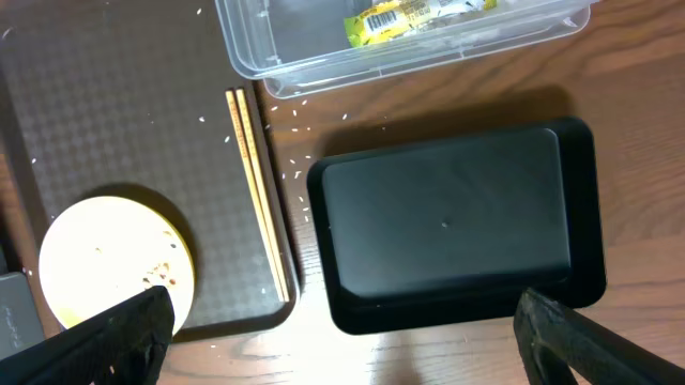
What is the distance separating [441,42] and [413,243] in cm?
20.2

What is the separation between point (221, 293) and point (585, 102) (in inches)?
17.50

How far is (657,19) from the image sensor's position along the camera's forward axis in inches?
13.16

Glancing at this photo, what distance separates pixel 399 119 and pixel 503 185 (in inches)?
5.07

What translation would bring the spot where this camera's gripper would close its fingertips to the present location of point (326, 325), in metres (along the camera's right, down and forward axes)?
(-0.014, 0.121, 0.306)

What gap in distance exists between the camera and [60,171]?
401 millimetres

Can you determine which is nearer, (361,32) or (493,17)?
(493,17)

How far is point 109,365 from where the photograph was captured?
0.073m

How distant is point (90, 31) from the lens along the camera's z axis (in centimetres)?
37.8

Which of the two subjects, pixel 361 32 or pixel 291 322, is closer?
pixel 361 32

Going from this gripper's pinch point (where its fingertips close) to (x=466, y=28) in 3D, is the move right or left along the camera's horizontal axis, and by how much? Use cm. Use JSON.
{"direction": "right", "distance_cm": 9.8}

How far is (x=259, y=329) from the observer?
40.6cm

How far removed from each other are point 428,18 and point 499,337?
0.344 m

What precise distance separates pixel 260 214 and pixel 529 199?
11.32 inches

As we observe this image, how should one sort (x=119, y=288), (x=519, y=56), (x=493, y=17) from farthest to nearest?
(x=119, y=288) → (x=519, y=56) → (x=493, y=17)

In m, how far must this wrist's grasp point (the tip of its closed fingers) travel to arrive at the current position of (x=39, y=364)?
0.063

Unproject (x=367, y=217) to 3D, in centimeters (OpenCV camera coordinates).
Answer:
(3.1, 2.9, 37.8)

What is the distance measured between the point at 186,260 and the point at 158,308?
13.03 inches

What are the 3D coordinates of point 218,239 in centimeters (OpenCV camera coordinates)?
(-13.7, 5.5, 39.5)

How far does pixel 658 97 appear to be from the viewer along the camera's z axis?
0.343 metres

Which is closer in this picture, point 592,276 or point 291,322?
point 592,276

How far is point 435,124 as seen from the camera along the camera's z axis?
1.191 ft

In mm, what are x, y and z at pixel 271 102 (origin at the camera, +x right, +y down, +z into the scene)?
(-73, -95, 374)

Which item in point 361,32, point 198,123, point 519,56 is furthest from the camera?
point 198,123

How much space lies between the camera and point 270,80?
0.368m

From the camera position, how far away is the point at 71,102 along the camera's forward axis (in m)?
0.390

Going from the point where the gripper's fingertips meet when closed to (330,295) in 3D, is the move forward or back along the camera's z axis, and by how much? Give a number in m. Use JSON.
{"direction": "forward", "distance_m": 0.273}
